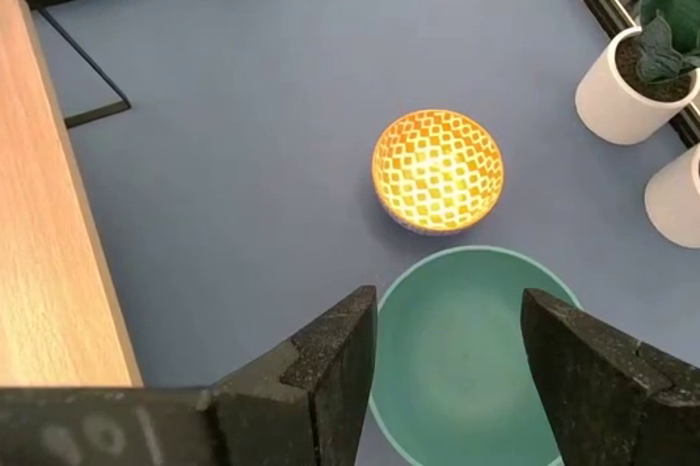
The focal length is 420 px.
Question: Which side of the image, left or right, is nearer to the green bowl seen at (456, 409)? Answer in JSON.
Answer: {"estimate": "right"}

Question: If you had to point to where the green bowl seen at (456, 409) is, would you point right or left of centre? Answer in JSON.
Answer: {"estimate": "right"}

